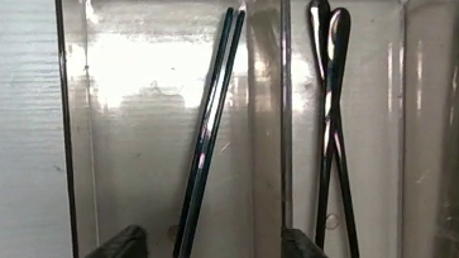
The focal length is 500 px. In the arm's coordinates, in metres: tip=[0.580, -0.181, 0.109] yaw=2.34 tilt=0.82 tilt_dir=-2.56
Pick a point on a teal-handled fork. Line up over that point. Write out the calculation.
Teal-handled fork: pixel (208, 127)
Going straight down, the gripper lands at: (184, 200)
Gap right in the image ≈ 0.011 m
Gap up in the image ≈ 0.035 m
Image right, in the arm's axes = (cos(yaw), sin(yaw)) = (cos(2.34), sin(2.34)) = (-0.696, 0.718)
Image up, in the arm's axes = (-sin(yaw), cos(yaw)) = (-0.718, -0.696)
Move = gap right × image right + gap up × image up = 0.011 × (-0.696, 0.718) + 0.035 × (-0.718, -0.696) = (-0.033, -0.016) m
Target = tip + move = (0.580, -0.181) + (-0.033, -0.016) = (0.547, -0.197) m
Length of the move = √((-0.033)² + (-0.016)²) = 0.037 m
Lined up already (within 0.02 m)? 0.037 ≥ 0.02, so no
